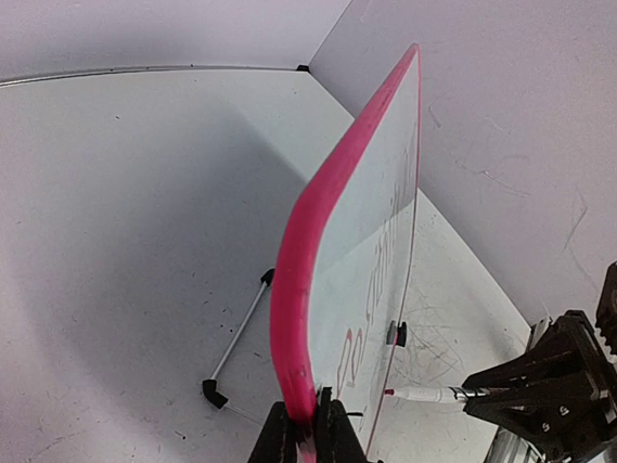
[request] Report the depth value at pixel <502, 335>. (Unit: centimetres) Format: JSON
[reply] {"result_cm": 53.4}
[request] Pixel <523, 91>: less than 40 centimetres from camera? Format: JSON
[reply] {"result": false}
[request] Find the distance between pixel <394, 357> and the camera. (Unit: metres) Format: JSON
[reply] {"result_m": 0.393}
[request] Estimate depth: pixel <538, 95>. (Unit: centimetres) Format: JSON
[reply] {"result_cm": 51.9}
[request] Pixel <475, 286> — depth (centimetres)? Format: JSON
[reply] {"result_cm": 57.5}
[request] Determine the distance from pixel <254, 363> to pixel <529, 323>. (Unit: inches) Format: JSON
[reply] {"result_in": 22.9}
